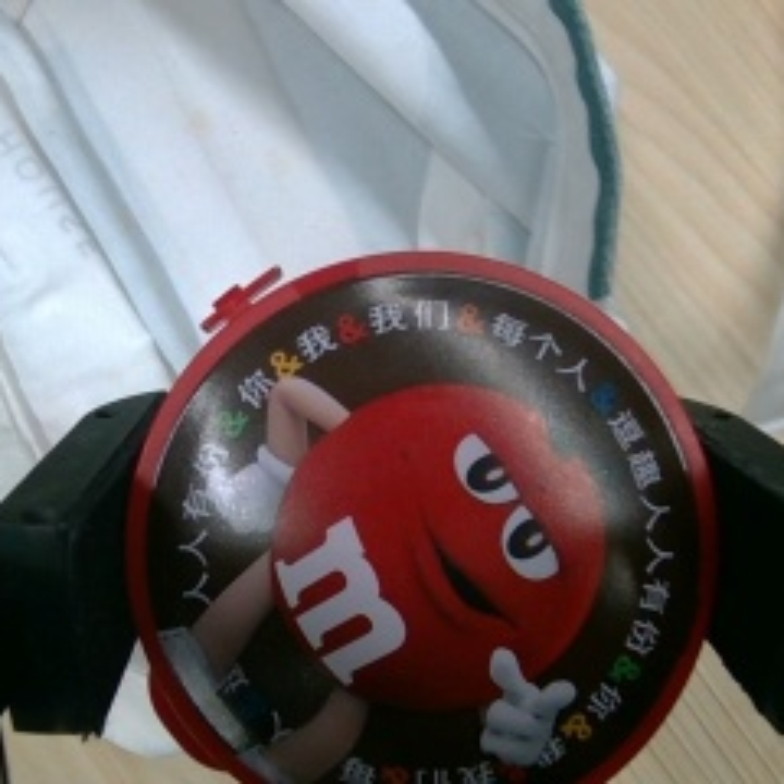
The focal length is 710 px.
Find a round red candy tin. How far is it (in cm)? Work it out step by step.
Position in the image: (423, 498)
Edge pixels: (132, 517), (710, 517)
Apparent size = 710 - 132 = 578 px
Physical size ≈ 6.1 cm
Depth = focal length · physical size / apparent size = 710 · 6.1 / 578 = 7.5 cm
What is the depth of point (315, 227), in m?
0.263
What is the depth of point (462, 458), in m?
0.074
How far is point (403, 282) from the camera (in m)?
0.075
